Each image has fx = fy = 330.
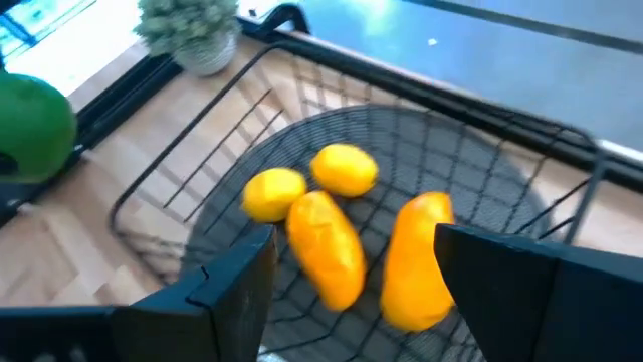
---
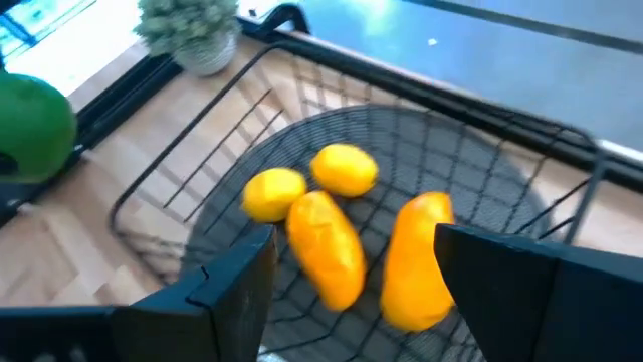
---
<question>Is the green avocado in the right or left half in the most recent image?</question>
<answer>left</answer>
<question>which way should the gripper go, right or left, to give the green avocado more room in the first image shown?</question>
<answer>right</answer>
